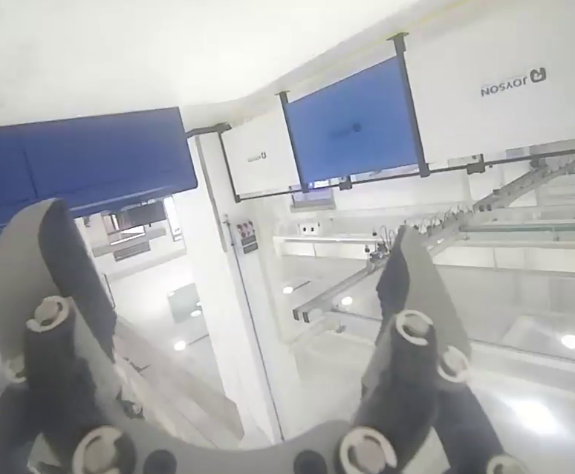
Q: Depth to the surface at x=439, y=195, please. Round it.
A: 538 cm.
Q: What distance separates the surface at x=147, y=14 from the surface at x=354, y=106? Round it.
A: 328 cm.
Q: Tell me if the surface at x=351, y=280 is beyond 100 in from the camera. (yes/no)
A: Yes.
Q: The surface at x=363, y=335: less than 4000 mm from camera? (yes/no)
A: No.
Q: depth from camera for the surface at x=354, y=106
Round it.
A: 331 cm.
